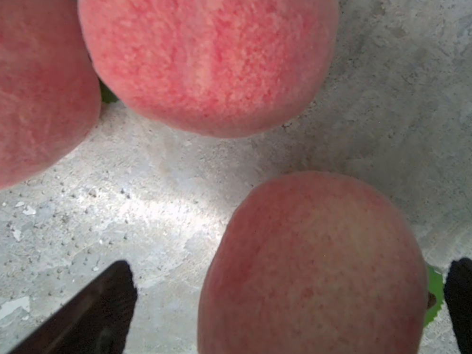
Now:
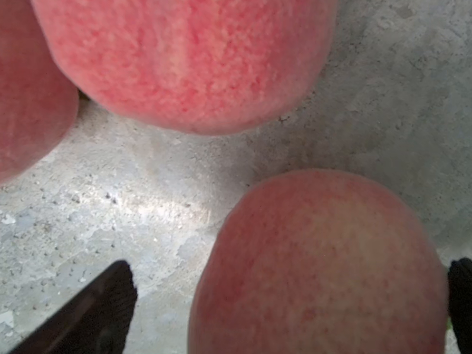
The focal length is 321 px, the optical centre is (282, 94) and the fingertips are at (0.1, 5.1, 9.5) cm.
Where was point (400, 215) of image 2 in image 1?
[387, 213]
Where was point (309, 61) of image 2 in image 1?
[312, 77]
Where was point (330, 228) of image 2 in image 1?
[326, 221]
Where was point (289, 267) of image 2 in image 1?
[291, 253]
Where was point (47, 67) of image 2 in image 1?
[78, 73]
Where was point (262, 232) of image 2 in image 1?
[267, 223]
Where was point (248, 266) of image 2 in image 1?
[255, 252]
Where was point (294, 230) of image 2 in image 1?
[296, 222]
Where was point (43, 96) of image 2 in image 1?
[74, 99]
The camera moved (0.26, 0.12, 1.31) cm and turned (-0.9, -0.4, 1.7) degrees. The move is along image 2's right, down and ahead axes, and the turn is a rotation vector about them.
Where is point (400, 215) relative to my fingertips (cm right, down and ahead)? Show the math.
Same point in image 1: (387, 213)
Lens distortion: small
Corrected for the turn = (387, 213) rotated by (0.9, 0.4, -1.7) degrees = (392, 204)
Shift in y = 204 - 215 = -11 px
Pixels from centre = 204 - 94 = 110 px
Depth = (focal length * move down - pixels from centre * move ahead) / shift = (321 * 0.12 - 110 * 1.31) / (-11) = (38.52 - 144.1) / (-11) = -105.58 / (-11) = 9.6 cm
Right of the camera ~ 3.5 cm
Down from the camera ~ 3.4 cm
From the fingertips = (right, down, depth) - fingertips = (3.5, 3.4, 9.6) - (0.1, 5.1, 9.5) = (3.4, -1.7, 0.1) cm
If I closed now, would that point be between the fingertips? maybe
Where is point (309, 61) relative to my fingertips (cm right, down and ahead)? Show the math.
Same point in image 1: (312, 77)
Lens distortion: small, but non-square pixels can throw off triangulation
Estimated depth ~ 7.9 cm
Right of the camera = (x - centre x) * depth / focal length = (309 - 282) * 7.9 / 321 = 0.7 cm
Down from the camera = (y - centre y) * depth / focal length = (61 - 94) * 7.9 / 321 = -0.8 cm
From the fingertips = (right, down, depth) - fingertips = (0.7, -0.8, 7.9) - (0.1, 5.1, 9.5) = (0.6, -5.9, -1.6) cm
If I closed now, would that point be between the fingertips? no
